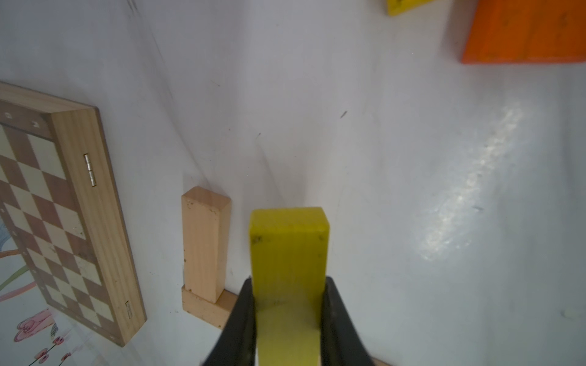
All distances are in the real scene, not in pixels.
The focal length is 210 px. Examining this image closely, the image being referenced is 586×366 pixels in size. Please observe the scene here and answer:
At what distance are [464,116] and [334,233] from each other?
84 millimetres

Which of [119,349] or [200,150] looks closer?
[200,150]

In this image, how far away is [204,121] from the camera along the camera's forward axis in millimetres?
127

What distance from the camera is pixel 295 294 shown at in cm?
8.2

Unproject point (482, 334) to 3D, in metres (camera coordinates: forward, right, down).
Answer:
(0.121, 0.117, 0.088)

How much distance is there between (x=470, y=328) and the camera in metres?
0.12

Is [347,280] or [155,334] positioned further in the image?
[155,334]

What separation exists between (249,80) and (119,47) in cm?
8.9

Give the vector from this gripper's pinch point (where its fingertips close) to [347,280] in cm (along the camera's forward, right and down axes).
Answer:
(4.2, 4.1, 1.5)

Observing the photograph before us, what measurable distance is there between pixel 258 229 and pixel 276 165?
54mm

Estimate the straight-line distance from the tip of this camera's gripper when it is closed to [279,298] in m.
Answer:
0.01

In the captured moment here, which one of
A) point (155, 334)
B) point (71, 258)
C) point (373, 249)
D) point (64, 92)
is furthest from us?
point (155, 334)

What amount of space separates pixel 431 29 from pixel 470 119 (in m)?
0.04

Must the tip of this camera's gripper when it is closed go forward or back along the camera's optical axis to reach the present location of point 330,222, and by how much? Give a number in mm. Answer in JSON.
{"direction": "forward", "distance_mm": 30}

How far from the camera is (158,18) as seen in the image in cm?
11.3

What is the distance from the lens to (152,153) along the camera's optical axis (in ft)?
0.49

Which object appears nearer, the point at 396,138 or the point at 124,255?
the point at 396,138

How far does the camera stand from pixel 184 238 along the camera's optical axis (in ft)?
0.49

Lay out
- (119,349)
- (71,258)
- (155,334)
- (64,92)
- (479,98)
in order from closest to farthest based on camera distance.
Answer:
(479,98)
(64,92)
(71,258)
(155,334)
(119,349)

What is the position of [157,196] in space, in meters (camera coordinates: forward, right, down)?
(0.164, -0.103, 0.016)

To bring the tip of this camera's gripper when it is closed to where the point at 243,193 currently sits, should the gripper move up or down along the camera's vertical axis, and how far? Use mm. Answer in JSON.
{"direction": "up", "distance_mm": 39}

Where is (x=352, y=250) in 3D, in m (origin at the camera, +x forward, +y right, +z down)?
(0.127, 0.042, 0.043)

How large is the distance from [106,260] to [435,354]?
0.881 ft

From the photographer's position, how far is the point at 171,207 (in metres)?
0.16

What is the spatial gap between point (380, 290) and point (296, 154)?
99 millimetres

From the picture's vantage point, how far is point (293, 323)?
0.09 metres

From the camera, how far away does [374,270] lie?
12.8 centimetres
